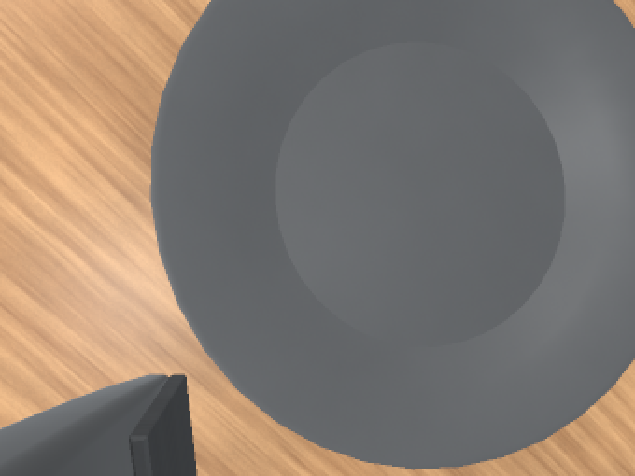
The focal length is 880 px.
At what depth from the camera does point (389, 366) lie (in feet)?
1.117

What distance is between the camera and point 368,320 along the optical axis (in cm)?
34.3

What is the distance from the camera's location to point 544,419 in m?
0.337

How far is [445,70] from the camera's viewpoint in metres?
0.354

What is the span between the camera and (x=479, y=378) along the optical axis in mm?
344

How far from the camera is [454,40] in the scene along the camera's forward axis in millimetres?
354

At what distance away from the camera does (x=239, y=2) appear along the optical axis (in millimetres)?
324

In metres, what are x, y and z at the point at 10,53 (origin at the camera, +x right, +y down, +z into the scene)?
(-0.106, -0.064, 0.329)

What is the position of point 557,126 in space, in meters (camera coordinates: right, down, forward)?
(0.099, -0.046, 0.360)

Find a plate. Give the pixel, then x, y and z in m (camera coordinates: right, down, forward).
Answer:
(417, 187), at (0.040, -0.020, 0.350)

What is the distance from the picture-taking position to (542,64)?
357 mm
